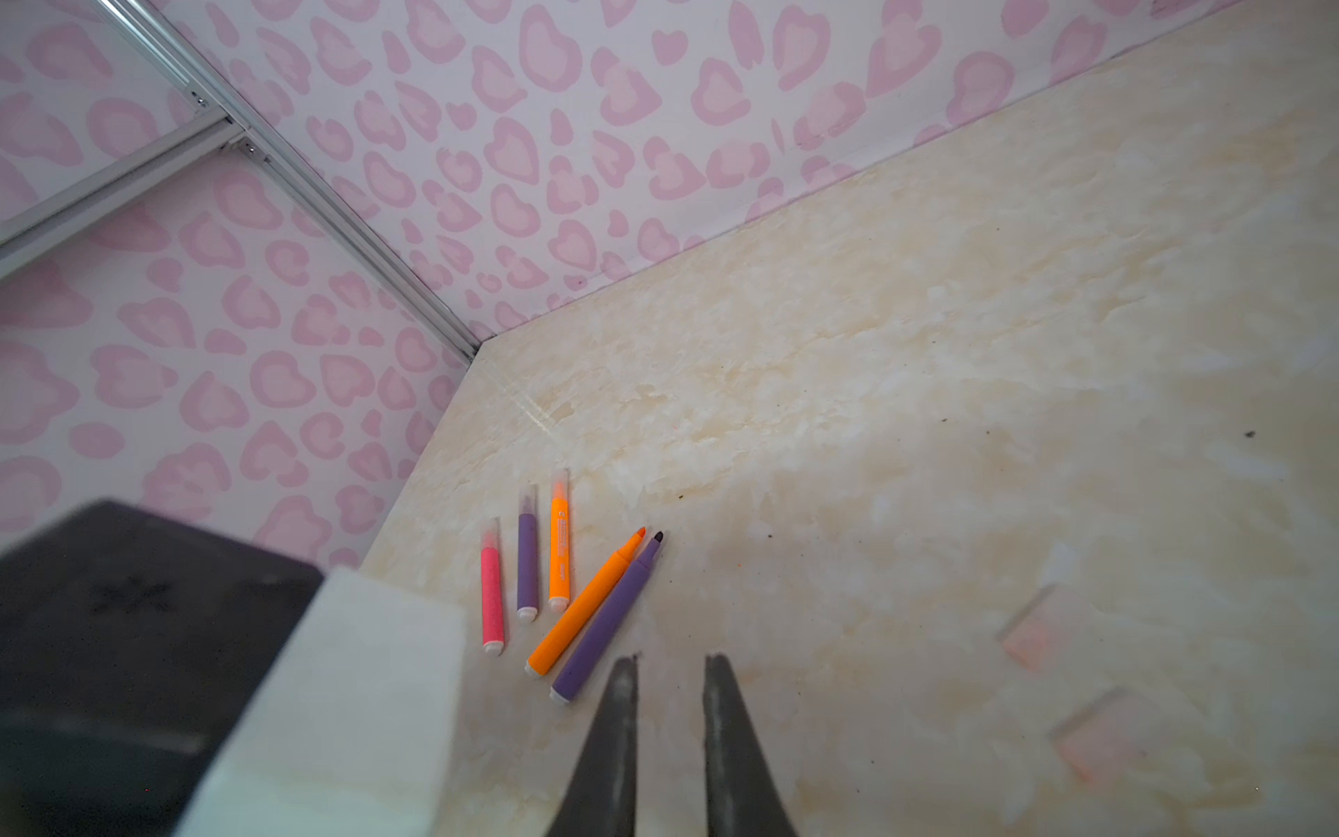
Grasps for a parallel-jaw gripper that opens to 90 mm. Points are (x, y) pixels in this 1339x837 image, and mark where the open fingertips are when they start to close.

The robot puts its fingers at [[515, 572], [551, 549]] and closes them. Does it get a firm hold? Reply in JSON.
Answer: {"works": true}

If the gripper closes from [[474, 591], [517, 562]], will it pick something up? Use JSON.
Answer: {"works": true}

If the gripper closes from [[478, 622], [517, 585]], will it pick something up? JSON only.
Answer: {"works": true}

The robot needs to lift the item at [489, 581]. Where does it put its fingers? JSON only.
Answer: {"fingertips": [[477, 597], [515, 566]]}

